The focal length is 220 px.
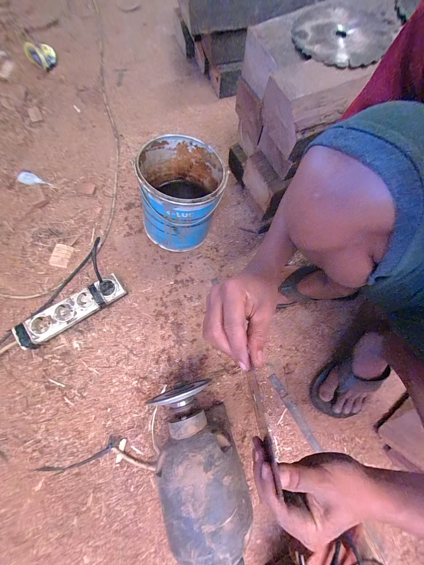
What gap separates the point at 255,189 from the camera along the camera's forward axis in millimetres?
559

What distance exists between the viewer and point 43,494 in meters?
0.465

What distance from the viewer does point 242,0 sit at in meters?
0.633

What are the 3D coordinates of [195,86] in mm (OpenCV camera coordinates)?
(-61, -743, 852)

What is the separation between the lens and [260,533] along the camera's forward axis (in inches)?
17.27

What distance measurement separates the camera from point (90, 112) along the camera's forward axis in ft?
2.563

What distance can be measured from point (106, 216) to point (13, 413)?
0.541 m

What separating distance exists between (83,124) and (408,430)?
1.264 metres

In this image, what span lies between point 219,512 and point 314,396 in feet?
1.027

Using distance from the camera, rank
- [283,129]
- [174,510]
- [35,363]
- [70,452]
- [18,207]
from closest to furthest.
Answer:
[174,510]
[283,129]
[70,452]
[35,363]
[18,207]

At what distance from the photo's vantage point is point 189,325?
56.1 centimetres

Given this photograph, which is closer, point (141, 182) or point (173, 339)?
point (141, 182)

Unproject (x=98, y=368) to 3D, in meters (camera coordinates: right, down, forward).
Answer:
(-0.276, 0.209, 0.532)

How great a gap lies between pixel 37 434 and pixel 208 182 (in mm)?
708

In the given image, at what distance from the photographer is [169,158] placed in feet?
1.798

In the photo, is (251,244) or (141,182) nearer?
(141,182)

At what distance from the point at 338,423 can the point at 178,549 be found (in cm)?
40.3

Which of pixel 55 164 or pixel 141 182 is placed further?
pixel 55 164

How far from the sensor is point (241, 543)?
0.292 meters

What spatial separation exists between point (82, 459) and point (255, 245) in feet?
2.179

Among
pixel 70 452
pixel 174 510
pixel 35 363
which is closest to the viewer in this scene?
pixel 174 510

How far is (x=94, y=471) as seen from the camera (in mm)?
467

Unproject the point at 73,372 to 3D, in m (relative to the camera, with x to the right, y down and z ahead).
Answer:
(-0.330, 0.215, 0.526)
